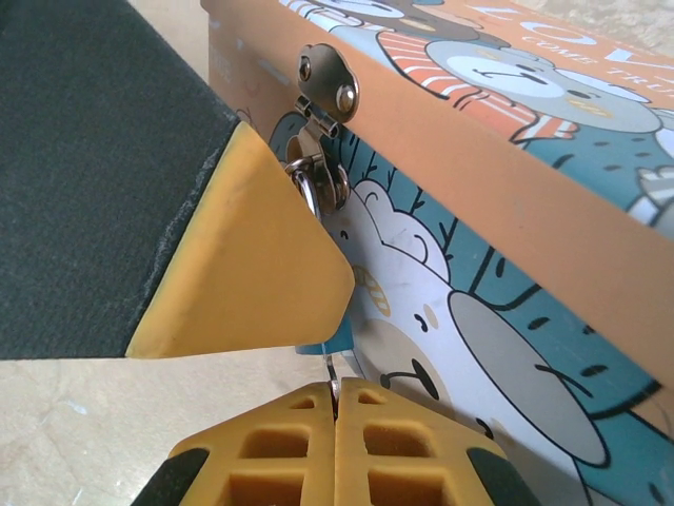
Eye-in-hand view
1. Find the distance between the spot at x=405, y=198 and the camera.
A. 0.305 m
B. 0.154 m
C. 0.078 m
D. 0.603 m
C
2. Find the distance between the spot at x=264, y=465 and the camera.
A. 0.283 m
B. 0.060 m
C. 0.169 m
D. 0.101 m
B
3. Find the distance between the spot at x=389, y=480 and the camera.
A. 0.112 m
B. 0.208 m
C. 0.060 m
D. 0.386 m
C
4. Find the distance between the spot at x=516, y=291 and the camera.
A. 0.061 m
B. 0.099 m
A
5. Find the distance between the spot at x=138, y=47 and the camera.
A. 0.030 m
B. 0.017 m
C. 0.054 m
C
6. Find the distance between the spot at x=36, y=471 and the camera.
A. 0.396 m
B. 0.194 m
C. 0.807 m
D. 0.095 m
B
